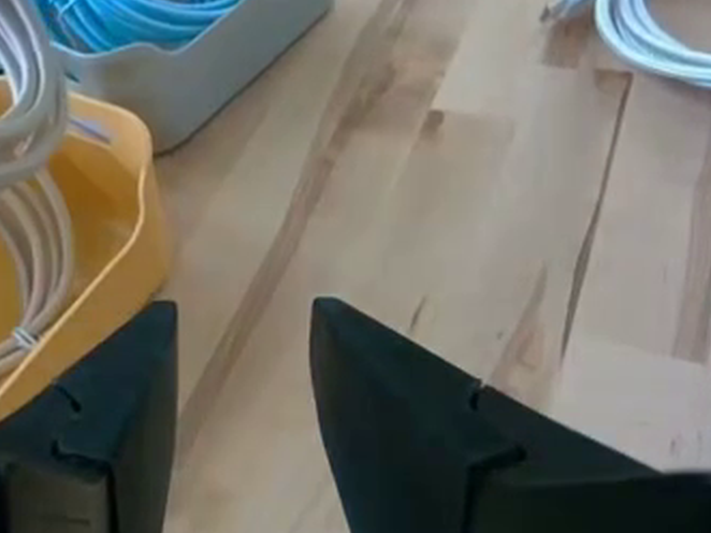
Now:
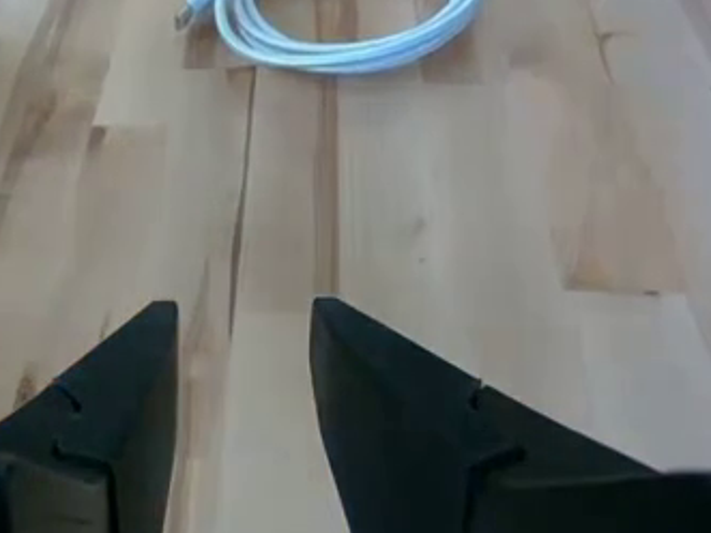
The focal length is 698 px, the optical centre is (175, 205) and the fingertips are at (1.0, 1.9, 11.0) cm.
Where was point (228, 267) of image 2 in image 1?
[569, 284]
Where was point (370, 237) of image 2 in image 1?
out of view
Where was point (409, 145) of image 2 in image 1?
out of view
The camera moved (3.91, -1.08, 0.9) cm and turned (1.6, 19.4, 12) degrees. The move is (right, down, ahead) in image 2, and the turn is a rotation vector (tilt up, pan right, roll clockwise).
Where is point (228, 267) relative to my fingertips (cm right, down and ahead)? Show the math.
Same point in image 1: (569, 284)
Lens distortion: small
Without the rotation = (569, 284) rotated by (-1.6, -19.4, -12) degrees = (309, 242)
Disparity in x = 309 − 228 = 81 px
Pixels from centre = 309 − 175 = 134 px
Depth = (focal length × move right − pixels from centre × move ahead) / disparity = (698 × 3.91 − 134 × 0.9) / 81 = (2729.18 − 120.6) / 81 = 2608.58 / 81 = 32.2 cm
Right of the camera = (x − centre x) × depth / focal length = (228 − 175) × 32.2 / 698 = 2.4 cm
Down from the camera = (y − centre y) × depth / focal length = (267 − 205) × 32.2 / 698 = 2.9 cm
From the fingertips = (right, down, depth) − fingertips = (2.4, 2.9, 32.2) − (1.0, 1.9, 11.0) = (1.4, 1.0, 21.2) cm
Would the fingertips close on that exact spot? no
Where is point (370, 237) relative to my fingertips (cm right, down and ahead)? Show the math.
Same point in image 1: out of view, so can't triangulate
Estimated depth ≈ 30.9 cm
Right of the camera = (x − centre x) × depth / focal length = (370 − 175) × 30.9 / 698 = 8.6 cm
Down from the camera = (y − centre y) × depth / focal length = (237 − 205) × 30.9 / 698 = 1.4 cm
From the fingertips = (right, down, depth) − fingertips = (8.6, 1.4, 30.9) − (1.0, 1.9, 11.0) = (7.6, -0.5, 19.9) cm
Would the fingertips close on that exact spot? no
